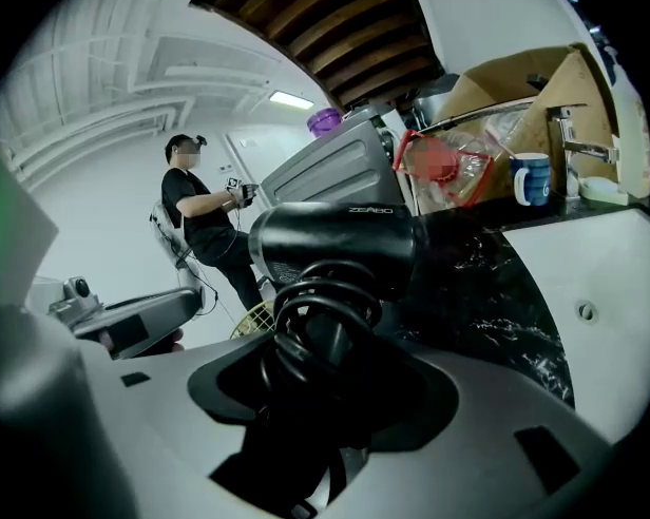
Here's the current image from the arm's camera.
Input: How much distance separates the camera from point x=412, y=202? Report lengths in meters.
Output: It's about 0.436 m away.
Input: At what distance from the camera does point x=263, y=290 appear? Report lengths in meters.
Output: The camera is 1.891 m from point x=263, y=290.
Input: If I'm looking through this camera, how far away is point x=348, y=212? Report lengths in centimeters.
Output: The camera is 11.1 cm from point x=348, y=212.
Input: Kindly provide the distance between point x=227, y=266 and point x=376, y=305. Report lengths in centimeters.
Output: Best guess: 106.0 cm.
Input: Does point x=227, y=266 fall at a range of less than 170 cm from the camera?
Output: Yes
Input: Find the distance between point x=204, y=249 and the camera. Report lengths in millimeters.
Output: Approximately 804 mm.
